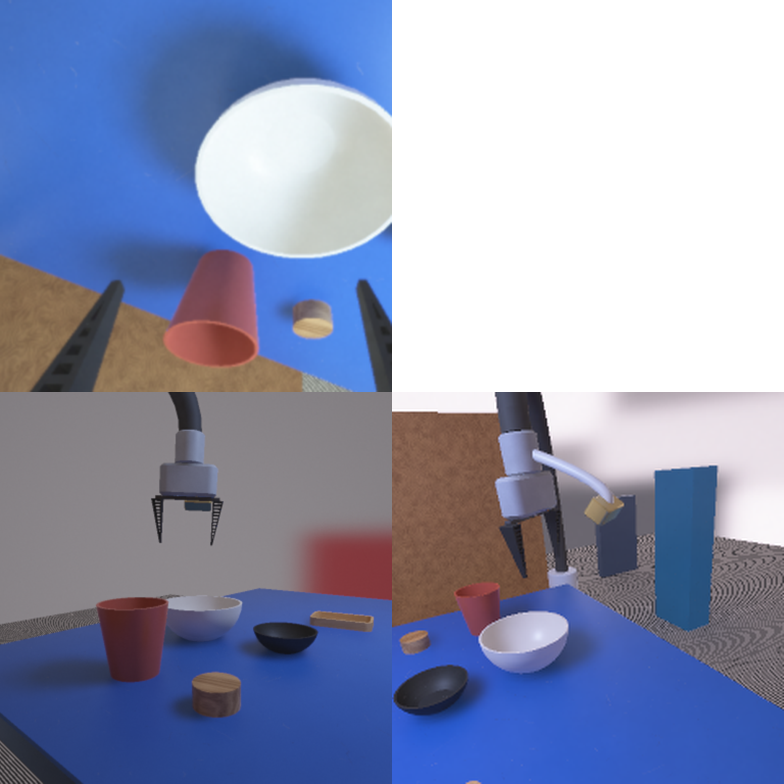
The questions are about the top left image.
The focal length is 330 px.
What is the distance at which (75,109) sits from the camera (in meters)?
0.29

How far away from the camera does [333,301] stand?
382 millimetres

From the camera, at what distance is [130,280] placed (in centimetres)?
43.1

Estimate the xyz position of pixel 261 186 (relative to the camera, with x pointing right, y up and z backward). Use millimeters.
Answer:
(57, 8, -276)

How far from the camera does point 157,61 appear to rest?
244 mm

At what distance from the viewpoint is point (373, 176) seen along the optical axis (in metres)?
0.23

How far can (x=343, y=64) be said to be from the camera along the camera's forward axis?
210 mm

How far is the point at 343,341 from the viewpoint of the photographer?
1.430 ft

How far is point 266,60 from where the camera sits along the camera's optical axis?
223 millimetres

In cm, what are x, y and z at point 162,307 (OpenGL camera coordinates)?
(-3.9, -14.7, -45.9)

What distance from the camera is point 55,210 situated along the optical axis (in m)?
0.37
